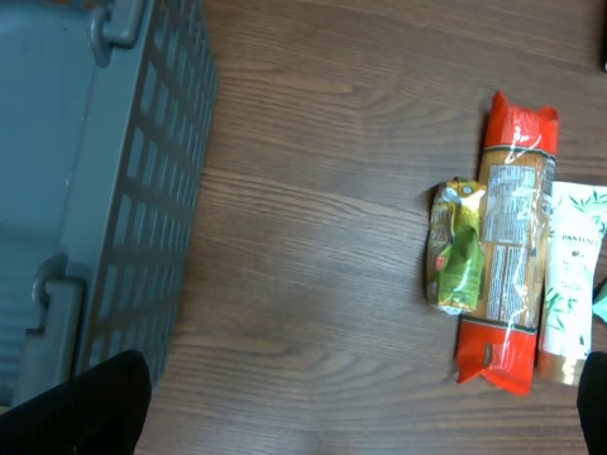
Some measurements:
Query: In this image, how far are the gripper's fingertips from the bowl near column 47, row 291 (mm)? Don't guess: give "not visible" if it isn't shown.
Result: not visible
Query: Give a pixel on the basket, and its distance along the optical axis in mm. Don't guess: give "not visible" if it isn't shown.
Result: column 53, row 190, 391 millimetres
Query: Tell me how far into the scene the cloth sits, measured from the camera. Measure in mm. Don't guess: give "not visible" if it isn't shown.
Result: not visible
